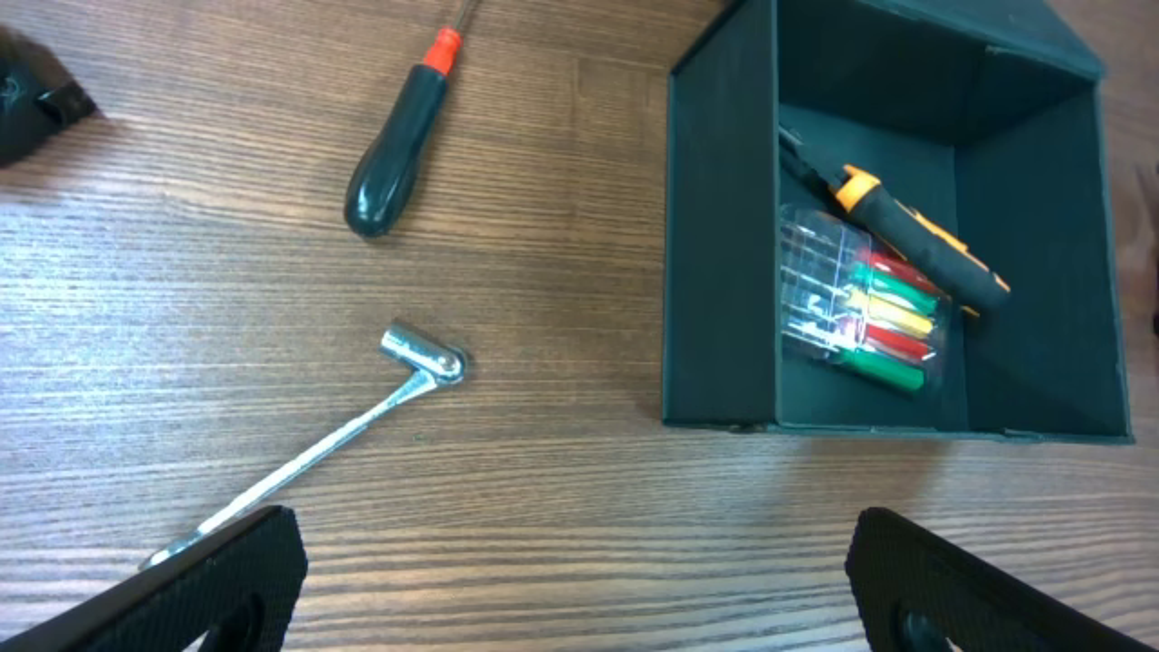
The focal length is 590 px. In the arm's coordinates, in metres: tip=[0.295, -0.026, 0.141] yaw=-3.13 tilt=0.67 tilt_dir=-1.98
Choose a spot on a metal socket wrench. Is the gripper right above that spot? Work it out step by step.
Metal socket wrench: at (437, 361)
Spot straight below the gripper: (461, 460)
Gap right in the image ≈ -0.013 m
Gap up in the image ≈ 0.039 m
Image right, in the arm's axes = (cos(yaw), sin(yaw)) = (cos(-3.13), sin(-3.13)) = (-1.000, -0.012)
Image up, in the arm's axes = (-sin(yaw), cos(yaw)) = (0.012, -1.000)
Move = gap right · image right + gap up · image up = -0.013 · (-1.000, -0.012) + 0.039 · (0.012, -1.000) = (0.013, -0.039) m
Target = tip + move = (0.295, -0.026) + (0.013, -0.039) = (0.308, -0.065) m
Distance to move = √(0.013² + (-0.039)²) = 0.041 m
Lined up (within 0.02 m)? 0.041 ≥ 0.02, so no
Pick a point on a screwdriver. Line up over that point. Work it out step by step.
Screwdriver: at (381, 189)
Spot straight below the gripper: (461, 460)
Gap right in the image ≈ -0.038 m
Gap up in the image ≈ 0.104 m
Image right, in the arm's axes = (cos(yaw), sin(yaw)) = (cos(-3.13), sin(-3.13)) = (-1.000, -0.012)
Image up, in the arm's axes = (-sin(yaw), cos(yaw)) = (0.012, -1.000)
Move = gap right · image right + gap up · image up = -0.038 · (-1.000, -0.012) + 0.104 · (0.012, -1.000) = (0.039, -0.104) m
Target = tip + move = (0.295, -0.026) + (0.039, -0.104) = (0.334, -0.130) m
Distance to move = √(0.039² + (-0.104)²) = 0.111 m
Lined up already (within 0.02 m)? 0.111 ≥ 0.02, so no
